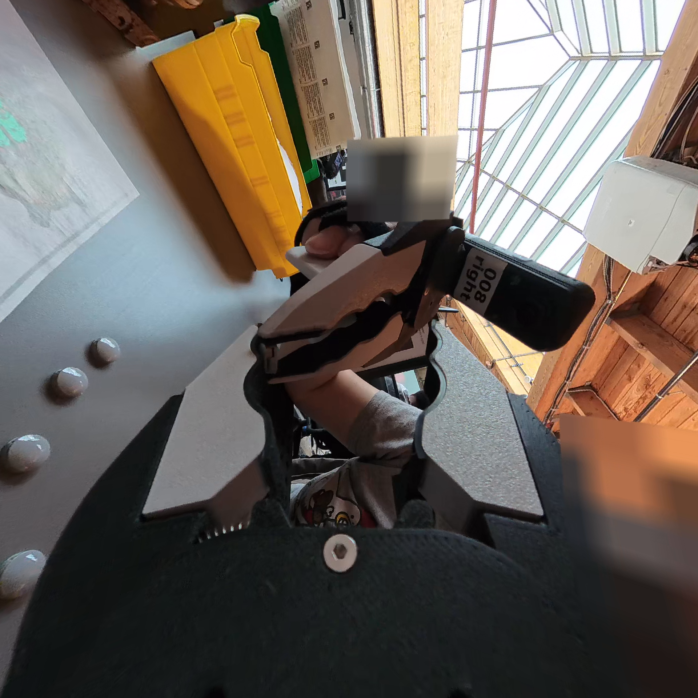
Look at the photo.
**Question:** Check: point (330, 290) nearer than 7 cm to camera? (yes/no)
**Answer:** no

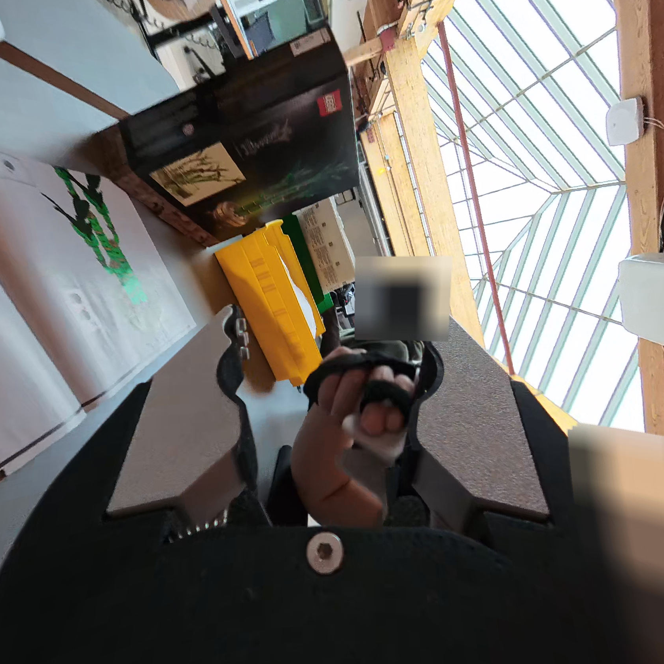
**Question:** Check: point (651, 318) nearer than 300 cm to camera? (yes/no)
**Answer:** yes

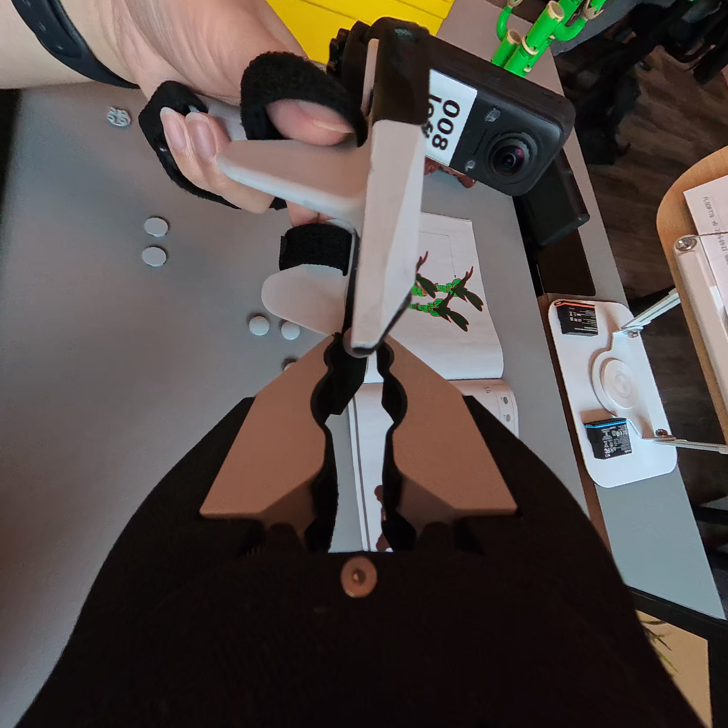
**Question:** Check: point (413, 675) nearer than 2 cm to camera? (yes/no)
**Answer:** no

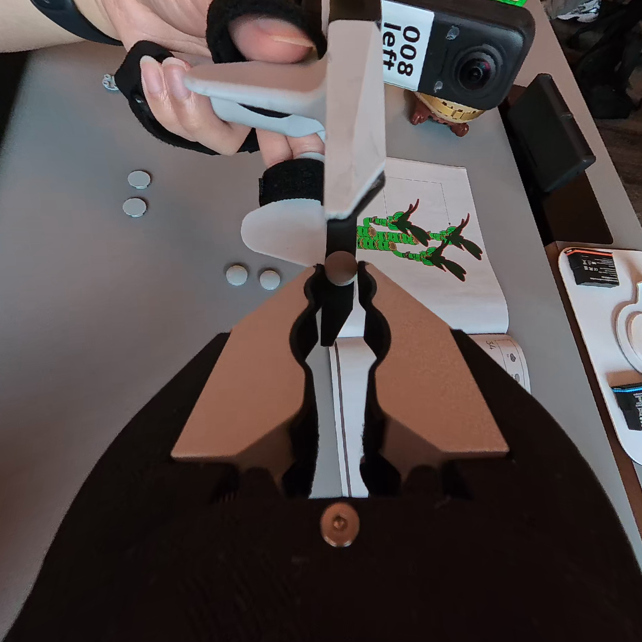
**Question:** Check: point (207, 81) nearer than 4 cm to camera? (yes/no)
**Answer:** no

